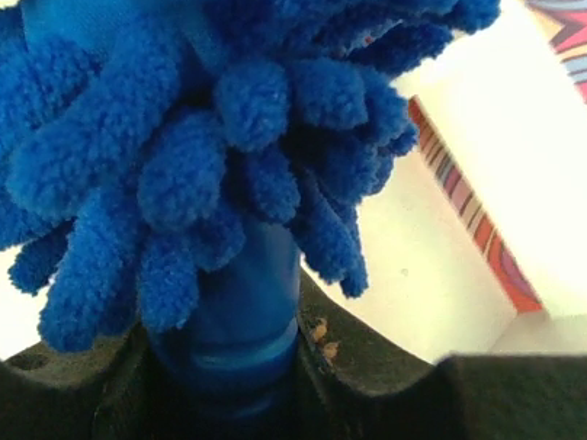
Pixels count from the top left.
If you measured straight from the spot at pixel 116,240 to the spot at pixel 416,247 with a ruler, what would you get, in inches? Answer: About 13.3 in
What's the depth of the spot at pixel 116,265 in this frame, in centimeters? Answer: About 6.8 cm
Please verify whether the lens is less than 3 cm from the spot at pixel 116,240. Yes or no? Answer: No
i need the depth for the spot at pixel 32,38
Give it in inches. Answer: About 2.6 in
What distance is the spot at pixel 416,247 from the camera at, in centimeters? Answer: About 38.9 cm
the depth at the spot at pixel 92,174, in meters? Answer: About 0.059 m
